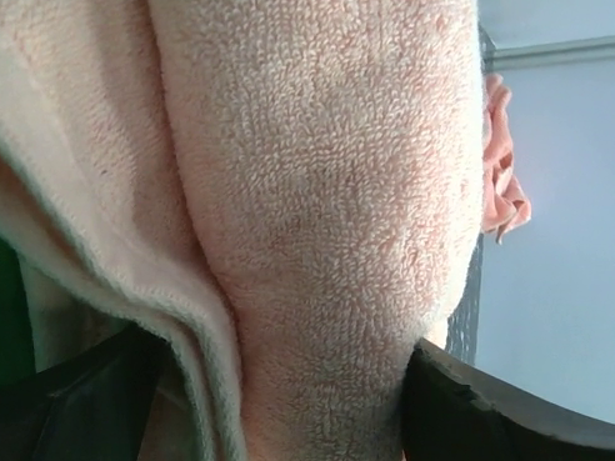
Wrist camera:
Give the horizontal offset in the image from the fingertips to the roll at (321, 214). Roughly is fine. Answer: right 1 centimeter
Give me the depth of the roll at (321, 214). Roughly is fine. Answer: about 10 centimeters
